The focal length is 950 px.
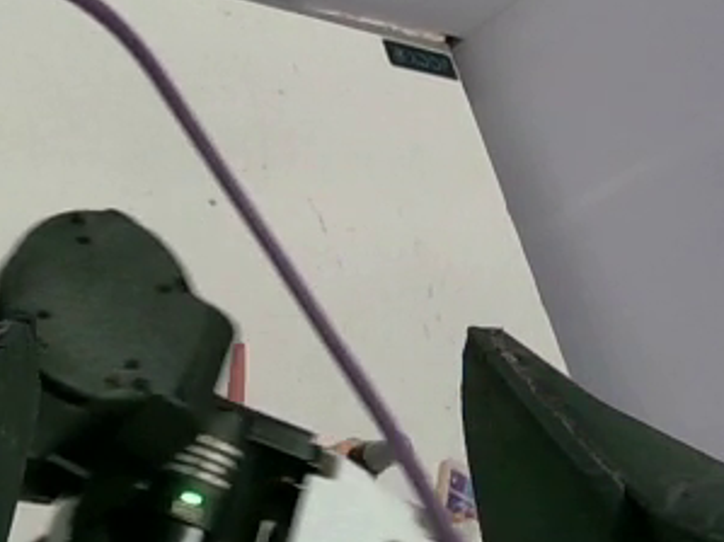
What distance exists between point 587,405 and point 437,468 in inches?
27.06

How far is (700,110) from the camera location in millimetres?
930

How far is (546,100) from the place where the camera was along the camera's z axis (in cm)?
105.0

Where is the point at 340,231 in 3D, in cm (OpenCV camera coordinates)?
(-2.0, -3.5, 82.4)

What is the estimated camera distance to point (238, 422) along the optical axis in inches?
13.02

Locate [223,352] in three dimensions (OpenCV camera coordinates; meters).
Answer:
(-0.040, 0.023, 0.275)

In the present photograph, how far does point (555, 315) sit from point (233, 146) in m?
0.433

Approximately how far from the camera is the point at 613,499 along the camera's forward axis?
84 millimetres

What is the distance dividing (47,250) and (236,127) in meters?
0.554

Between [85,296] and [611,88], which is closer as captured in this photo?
[85,296]

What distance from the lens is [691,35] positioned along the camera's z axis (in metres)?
0.935

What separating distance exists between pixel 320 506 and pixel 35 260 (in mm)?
141

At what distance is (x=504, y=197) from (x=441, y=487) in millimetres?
413

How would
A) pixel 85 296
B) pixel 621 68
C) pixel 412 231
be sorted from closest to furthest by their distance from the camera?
pixel 85 296 < pixel 412 231 < pixel 621 68

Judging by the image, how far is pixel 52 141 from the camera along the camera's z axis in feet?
2.158

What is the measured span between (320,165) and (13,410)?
71.8 centimetres

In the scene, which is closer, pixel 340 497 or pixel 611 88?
pixel 340 497

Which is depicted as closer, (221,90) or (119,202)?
(119,202)

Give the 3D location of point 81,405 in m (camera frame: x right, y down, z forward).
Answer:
(-0.073, 0.035, 0.242)

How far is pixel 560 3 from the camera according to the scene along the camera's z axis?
103.8 cm

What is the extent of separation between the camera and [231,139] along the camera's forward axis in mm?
782

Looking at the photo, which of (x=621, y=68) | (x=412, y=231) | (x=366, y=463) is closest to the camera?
(x=366, y=463)

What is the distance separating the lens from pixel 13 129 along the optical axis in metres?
0.639
